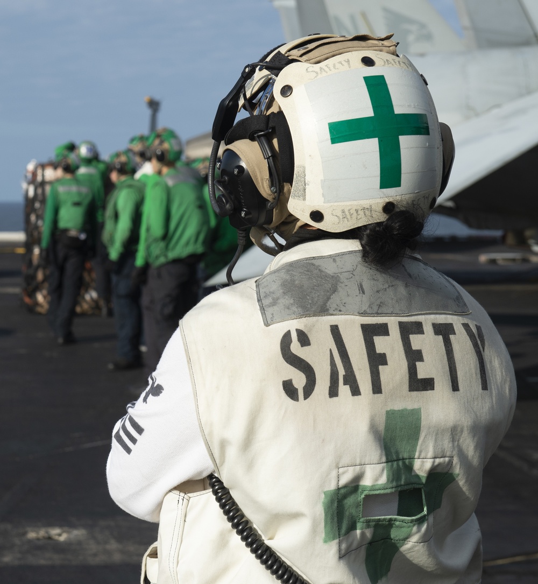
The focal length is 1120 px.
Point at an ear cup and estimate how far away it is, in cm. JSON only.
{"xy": [240, 194], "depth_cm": 140.2}
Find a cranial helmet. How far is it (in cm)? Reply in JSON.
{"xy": [330, 138], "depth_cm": 132.8}
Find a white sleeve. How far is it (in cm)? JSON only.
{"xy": [157, 439], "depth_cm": 128.0}
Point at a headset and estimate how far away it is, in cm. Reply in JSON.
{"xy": [234, 167], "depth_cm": 140.9}
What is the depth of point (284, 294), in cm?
127.1
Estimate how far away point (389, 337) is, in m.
1.283
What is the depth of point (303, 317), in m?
1.262
